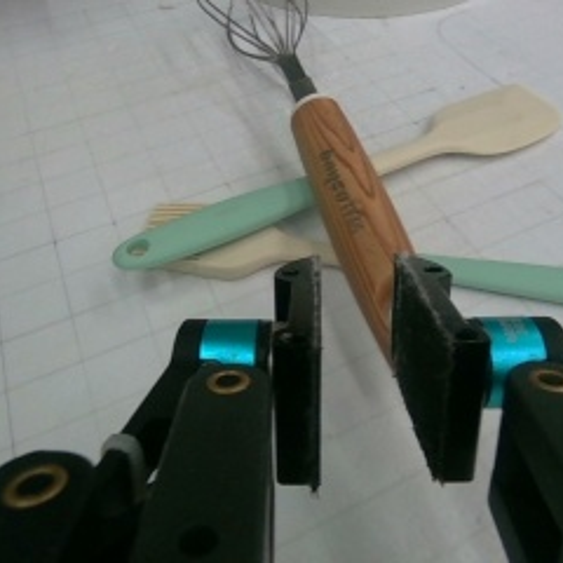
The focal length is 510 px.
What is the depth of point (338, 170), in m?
0.173
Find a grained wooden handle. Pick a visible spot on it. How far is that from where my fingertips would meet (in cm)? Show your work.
Where the fingertips would meet: at (346, 310), depth ~ 11.2 cm
Grained wooden handle: at (369, 238), depth ~ 15.4 cm
Ahead = object depth - fingertip depth = 15.4 - 11.2 = 4.2 cm
Right of the fingertips ~ 1.0 cm
Down from the fingertips ~ -1.9 cm
Total distance = sqrt(ahead**2 + right**2 + down**2) = sqrt(4.2**2 + 1.0**2 + (-1.9)**2) = 4.7 cm
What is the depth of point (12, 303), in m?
0.181
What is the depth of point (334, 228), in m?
0.165
